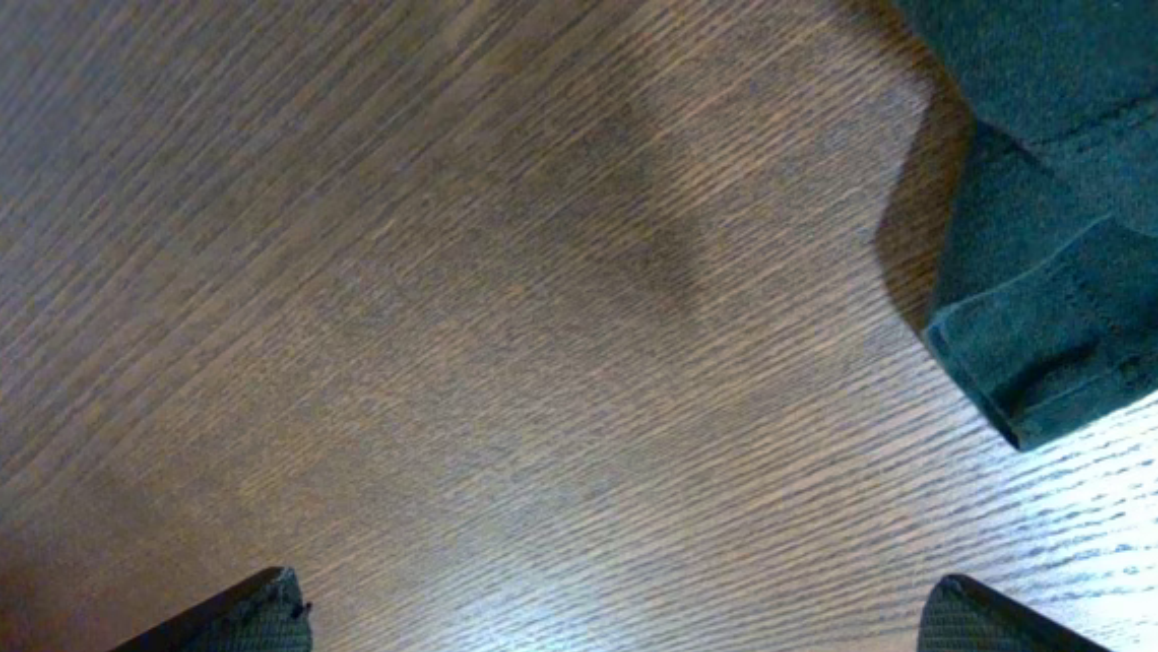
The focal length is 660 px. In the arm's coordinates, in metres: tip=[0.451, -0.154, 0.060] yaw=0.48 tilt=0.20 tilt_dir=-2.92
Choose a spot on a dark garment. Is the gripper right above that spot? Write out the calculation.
Dark garment: pixel (1100, 301)
Going straight down, the gripper lands at: (667, 411)
Error right in the picture ≈ 0.081 m
Error up in the picture ≈ 0.033 m
Picture right, in the arm's axes = (cos(yaw), sin(yaw)) = (cos(0.48), sin(0.48)) = (0.887, 0.462)
Picture up, in the arm's axes = (-sin(yaw), cos(yaw)) = (-0.462, 0.887)
Move = error right × picture right + error up × picture up = 0.081 × (0.887, 0.462) + 0.033 × (-0.462, 0.887) = (0.057, 0.067) m
Target = tip + move = (0.451, -0.154) + (0.057, 0.067) = (0.508, -0.087) m
Distance to move = √(0.057² + 0.067²) = 0.088 m
Lined up (within 0.02 m)? 0.088 ≥ 0.02, so no
